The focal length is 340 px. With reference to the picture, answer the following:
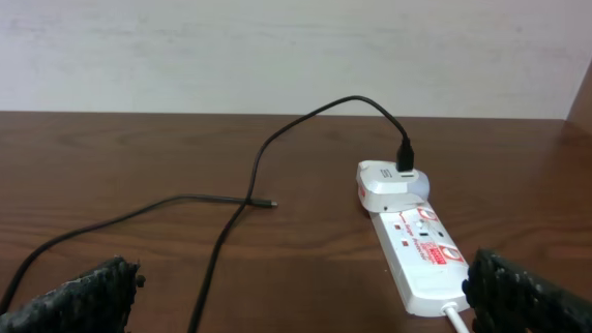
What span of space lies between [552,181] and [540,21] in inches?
11.35

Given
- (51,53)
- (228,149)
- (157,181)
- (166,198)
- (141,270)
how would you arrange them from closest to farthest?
(141,270), (166,198), (157,181), (228,149), (51,53)

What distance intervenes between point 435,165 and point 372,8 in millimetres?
269

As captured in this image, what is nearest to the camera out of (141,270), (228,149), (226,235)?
(141,270)

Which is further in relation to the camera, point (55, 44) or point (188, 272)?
point (55, 44)

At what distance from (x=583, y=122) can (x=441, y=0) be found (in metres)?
0.36

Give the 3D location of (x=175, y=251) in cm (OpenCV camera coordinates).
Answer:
(-11.8, 8.4, 32.8)

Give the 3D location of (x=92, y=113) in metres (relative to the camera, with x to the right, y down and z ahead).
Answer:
(-0.368, -0.096, 0.599)

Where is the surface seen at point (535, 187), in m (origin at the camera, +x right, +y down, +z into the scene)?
(0.319, 0.028, 0.446)

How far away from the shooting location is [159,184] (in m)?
0.42

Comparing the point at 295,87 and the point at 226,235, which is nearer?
the point at 226,235

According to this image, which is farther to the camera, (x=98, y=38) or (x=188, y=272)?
(x=98, y=38)

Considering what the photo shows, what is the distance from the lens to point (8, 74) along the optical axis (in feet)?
1.83

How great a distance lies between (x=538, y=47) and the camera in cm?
58.0

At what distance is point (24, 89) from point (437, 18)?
0.71m

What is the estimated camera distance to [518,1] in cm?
54.2

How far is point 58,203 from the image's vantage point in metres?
0.38

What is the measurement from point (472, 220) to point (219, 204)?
292 mm

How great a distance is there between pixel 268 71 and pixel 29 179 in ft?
1.24

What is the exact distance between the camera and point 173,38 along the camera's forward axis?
54.1 cm

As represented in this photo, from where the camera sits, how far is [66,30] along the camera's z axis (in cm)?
52.7

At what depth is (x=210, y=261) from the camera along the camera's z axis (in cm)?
31.9

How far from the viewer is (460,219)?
38.3 centimetres
